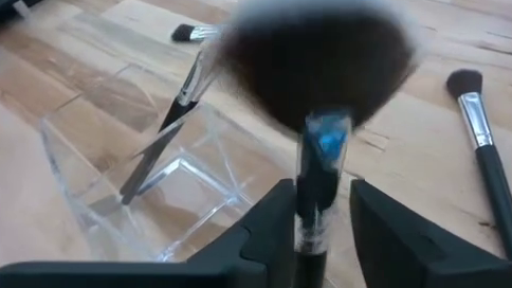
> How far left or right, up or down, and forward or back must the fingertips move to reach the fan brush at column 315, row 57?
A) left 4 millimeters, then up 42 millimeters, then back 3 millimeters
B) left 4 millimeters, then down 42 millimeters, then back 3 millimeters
A) left 4 millimeters, then up 42 millimeters, then back 3 millimeters
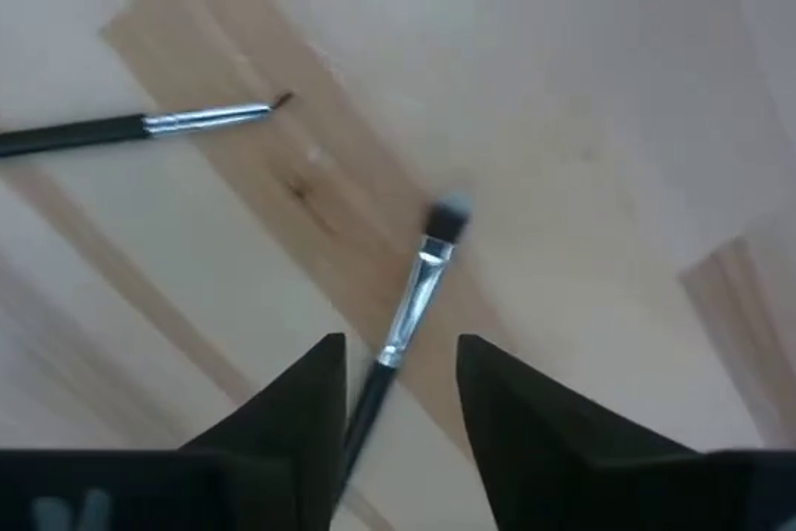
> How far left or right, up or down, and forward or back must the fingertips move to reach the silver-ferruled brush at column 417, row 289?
right 6 millimeters, then up 2 millimeters, then forward 29 millimeters
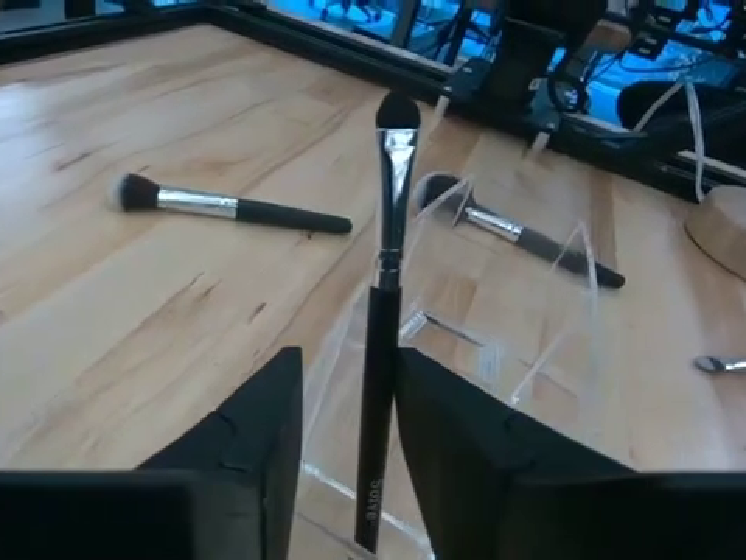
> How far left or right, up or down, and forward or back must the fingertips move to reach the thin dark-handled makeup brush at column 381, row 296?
right 5 millimeters, then up 19 millimeters, then back 3 millimeters
